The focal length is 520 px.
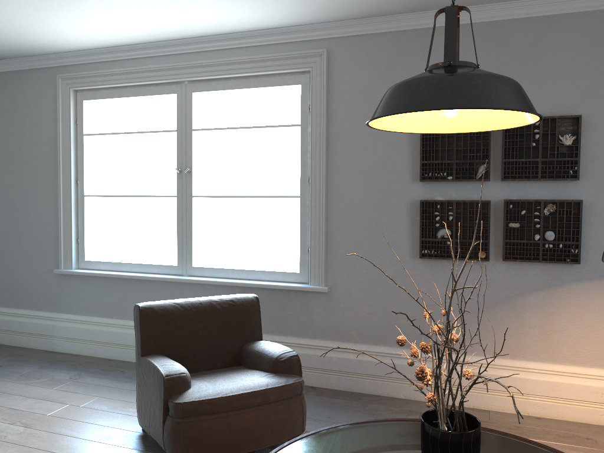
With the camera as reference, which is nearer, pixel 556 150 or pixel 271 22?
pixel 556 150

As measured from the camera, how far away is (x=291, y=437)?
2804mm

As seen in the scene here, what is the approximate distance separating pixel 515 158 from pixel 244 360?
222cm

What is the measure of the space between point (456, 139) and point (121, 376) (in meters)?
3.17

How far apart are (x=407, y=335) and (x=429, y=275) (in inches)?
18.4

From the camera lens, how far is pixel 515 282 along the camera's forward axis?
11.6 feet

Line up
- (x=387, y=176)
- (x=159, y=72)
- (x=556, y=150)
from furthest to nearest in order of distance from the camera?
(x=159, y=72) > (x=387, y=176) > (x=556, y=150)

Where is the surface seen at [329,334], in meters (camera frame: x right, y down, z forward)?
(0.21, 0.85, 4.01)

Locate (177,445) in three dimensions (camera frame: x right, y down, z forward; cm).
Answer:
(-61, 109, 255)

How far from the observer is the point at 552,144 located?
11.2 ft

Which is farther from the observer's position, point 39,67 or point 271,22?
point 39,67

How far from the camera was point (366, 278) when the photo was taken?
3896 mm

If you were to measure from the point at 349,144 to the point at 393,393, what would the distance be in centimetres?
186

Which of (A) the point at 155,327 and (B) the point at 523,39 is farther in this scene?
(B) the point at 523,39

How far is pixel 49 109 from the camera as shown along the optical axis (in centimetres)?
487

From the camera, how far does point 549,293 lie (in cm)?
348

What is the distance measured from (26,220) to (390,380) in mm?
3693

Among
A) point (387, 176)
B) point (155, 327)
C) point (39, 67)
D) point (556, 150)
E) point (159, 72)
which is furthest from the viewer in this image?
point (39, 67)

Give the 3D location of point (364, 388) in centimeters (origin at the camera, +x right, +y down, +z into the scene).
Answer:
(47, 123, 389)

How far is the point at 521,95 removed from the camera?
1393 millimetres

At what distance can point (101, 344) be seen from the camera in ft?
15.5

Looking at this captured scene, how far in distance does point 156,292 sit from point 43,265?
4.19 ft

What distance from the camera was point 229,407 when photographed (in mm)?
2627
